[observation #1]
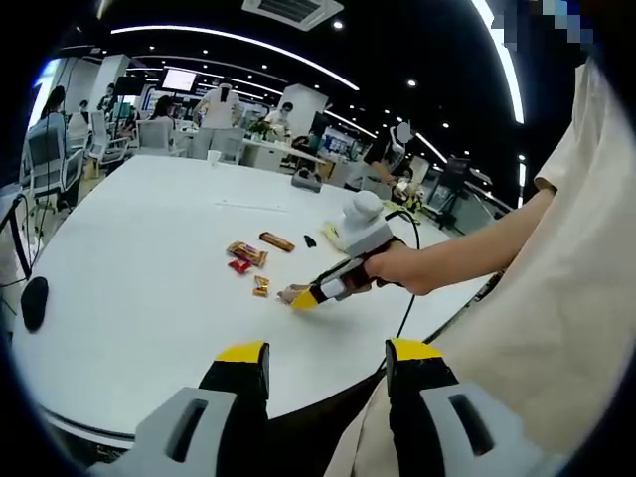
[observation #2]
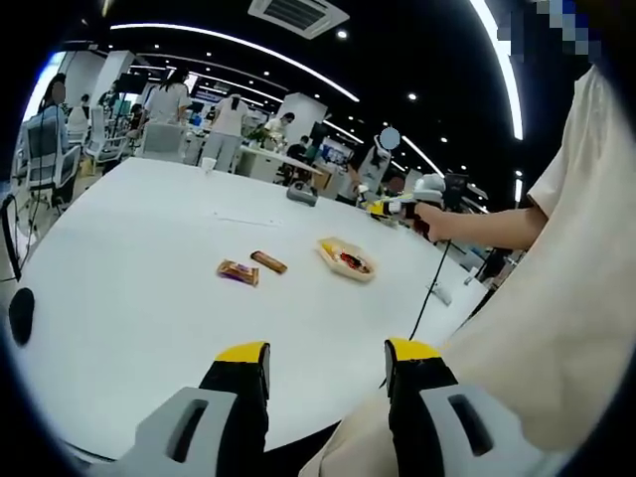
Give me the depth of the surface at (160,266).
30.4 centimetres.
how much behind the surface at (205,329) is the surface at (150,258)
4.6 centimetres.
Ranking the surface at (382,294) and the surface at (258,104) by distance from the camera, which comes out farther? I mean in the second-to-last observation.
The surface at (258,104).
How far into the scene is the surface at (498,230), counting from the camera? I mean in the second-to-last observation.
20.4 centimetres.
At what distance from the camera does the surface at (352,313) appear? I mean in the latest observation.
45.1 centimetres.
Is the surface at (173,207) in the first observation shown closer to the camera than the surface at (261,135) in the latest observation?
Yes.
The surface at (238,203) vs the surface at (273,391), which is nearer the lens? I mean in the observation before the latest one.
The surface at (273,391).
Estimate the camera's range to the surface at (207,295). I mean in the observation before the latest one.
28.8 centimetres.
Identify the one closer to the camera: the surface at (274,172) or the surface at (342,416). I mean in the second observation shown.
The surface at (342,416).
